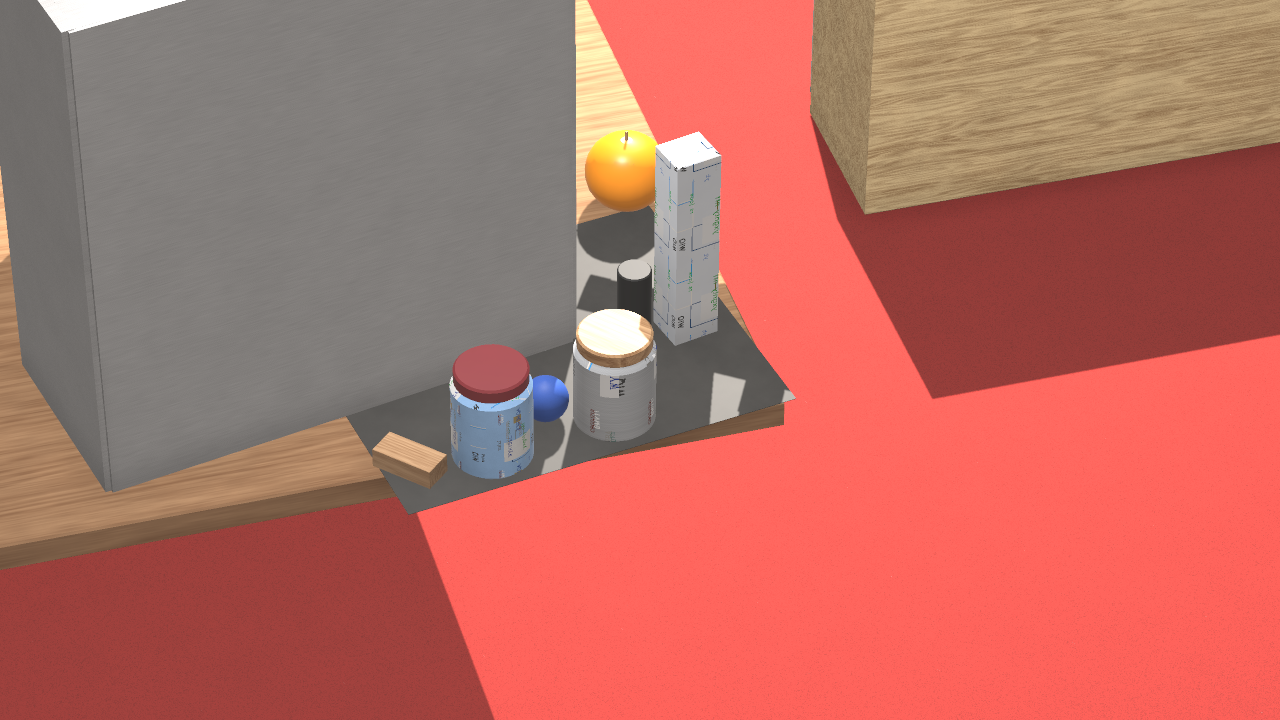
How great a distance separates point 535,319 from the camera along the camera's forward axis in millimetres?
3964

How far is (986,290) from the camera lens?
5.046 metres

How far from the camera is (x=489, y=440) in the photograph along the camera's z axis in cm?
381.7

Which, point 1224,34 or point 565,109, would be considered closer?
point 565,109

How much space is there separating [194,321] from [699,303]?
49.5 centimetres

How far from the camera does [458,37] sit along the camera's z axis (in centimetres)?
372.1

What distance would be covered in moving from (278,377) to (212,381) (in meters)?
0.066

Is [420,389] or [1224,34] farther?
[1224,34]

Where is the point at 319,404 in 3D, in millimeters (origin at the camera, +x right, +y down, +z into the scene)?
(-290, 40, 3896)

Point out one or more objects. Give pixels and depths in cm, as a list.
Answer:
- jar (491, 412): 379.6 cm

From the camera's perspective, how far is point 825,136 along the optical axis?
5258mm

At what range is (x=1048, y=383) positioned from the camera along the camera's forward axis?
4.916 m

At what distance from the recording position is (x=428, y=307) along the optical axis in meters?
3.891

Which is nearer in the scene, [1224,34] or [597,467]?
[597,467]

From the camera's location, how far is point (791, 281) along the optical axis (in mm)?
5057

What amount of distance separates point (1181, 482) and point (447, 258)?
122.3 centimetres

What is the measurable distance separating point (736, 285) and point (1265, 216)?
2.136 ft

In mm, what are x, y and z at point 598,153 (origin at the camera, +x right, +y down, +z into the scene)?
(-40, -198, 4121)
